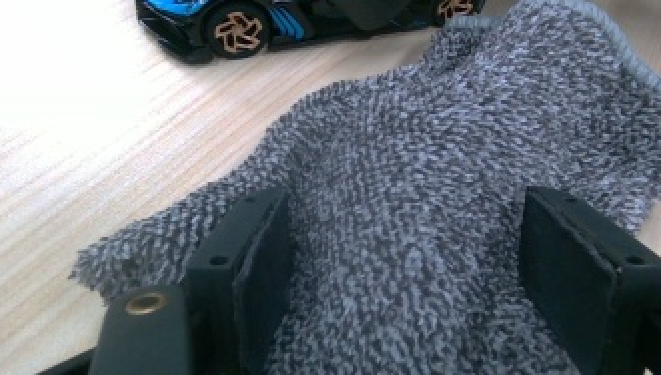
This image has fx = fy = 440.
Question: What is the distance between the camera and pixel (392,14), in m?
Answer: about 0.161 m

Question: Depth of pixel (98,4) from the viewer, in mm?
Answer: about 181 mm

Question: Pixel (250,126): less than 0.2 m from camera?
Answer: yep

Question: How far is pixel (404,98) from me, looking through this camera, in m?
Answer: about 0.115 m

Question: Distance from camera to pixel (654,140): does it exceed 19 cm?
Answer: nope

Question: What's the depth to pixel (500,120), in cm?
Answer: about 10.6 cm

